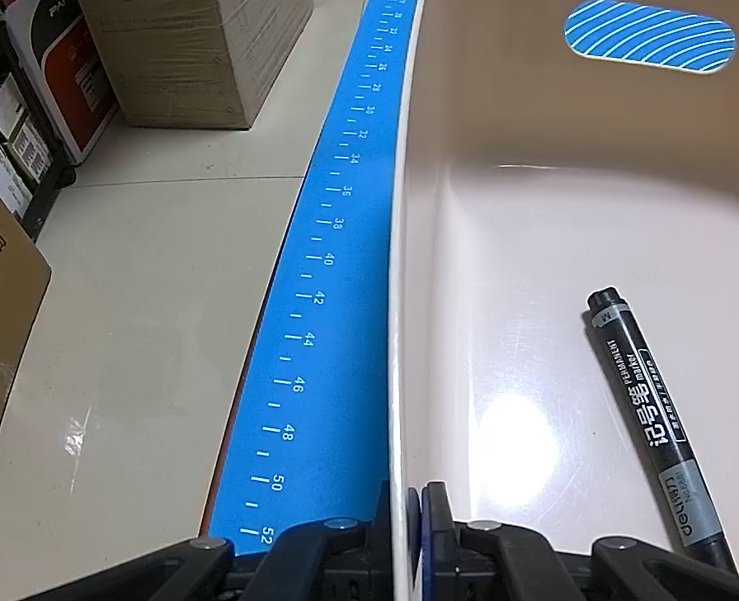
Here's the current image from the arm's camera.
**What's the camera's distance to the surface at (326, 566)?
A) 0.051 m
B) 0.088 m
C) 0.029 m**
B

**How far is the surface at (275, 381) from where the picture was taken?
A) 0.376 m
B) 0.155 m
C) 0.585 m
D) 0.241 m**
D

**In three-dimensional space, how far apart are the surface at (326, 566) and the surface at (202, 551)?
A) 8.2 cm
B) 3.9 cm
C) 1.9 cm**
C

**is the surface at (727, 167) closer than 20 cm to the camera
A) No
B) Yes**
A

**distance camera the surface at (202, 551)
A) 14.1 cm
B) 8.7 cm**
B

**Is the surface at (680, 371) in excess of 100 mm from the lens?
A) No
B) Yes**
B

